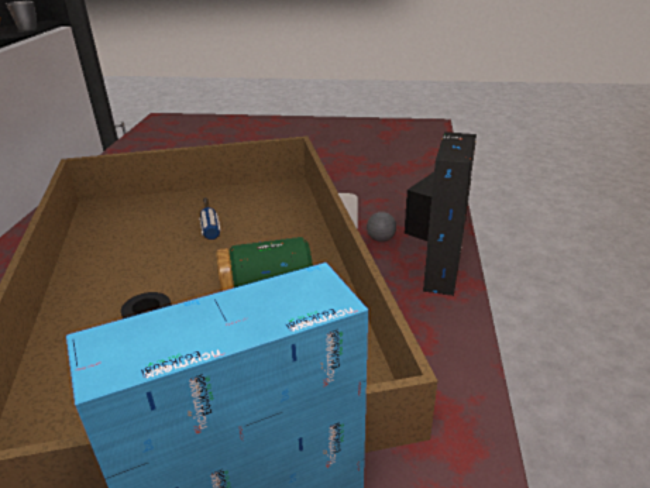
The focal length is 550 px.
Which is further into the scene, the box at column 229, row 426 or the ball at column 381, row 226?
The more distant is the ball.
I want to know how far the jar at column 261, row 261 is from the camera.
The camera is 640 mm from the jar at column 261, row 261.
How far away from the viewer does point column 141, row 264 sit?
It's 748 mm away.
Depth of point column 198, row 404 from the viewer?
Somewhere near 290 mm.
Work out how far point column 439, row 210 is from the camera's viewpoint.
About 621 mm from the camera.
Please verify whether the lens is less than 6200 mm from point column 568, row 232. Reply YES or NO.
YES
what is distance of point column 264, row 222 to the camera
That's 843 mm.
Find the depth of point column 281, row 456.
Approximately 341 mm.
